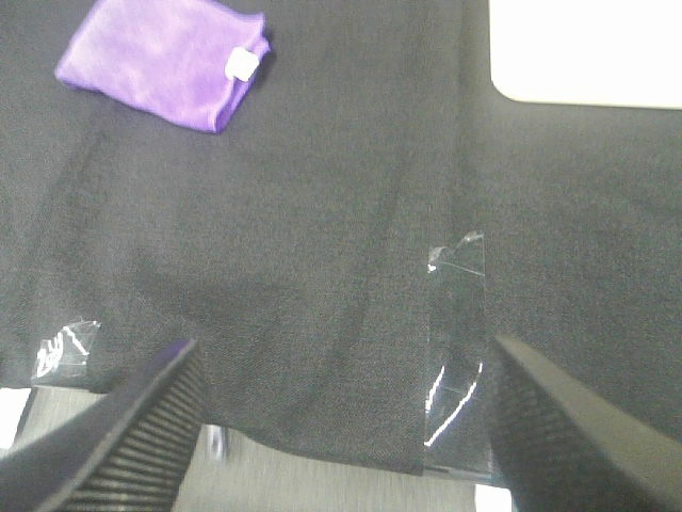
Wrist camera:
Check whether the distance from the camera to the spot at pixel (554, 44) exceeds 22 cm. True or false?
true
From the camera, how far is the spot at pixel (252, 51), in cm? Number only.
52.9
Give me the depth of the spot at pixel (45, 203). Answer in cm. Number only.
46.3
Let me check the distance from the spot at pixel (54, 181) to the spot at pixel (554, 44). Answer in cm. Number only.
48.1
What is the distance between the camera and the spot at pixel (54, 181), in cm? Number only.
47.3
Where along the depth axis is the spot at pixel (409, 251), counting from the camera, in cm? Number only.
42.4
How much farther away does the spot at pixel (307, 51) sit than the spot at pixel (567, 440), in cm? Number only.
45.2
